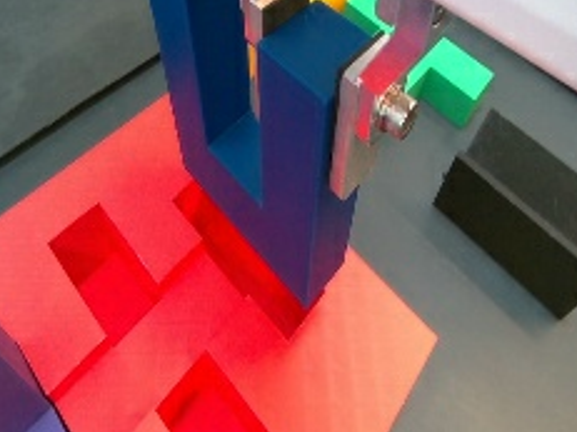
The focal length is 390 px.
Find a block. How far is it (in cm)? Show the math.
Position in the image: (540, 220)
Edge pixels: (493, 255), (571, 170)
Apparent span = sqrt((571 - 493)**2 + (255 - 170)**2) = 115 px
Physical span ~ 9.2 cm
Depth = focal length * physical span / apparent span = 390 * 9.2 / 115 = 31.2 cm
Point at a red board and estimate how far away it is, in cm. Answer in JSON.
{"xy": [188, 405], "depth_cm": 24.0}
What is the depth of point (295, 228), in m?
0.164
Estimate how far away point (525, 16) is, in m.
0.061
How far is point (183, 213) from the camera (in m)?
0.272
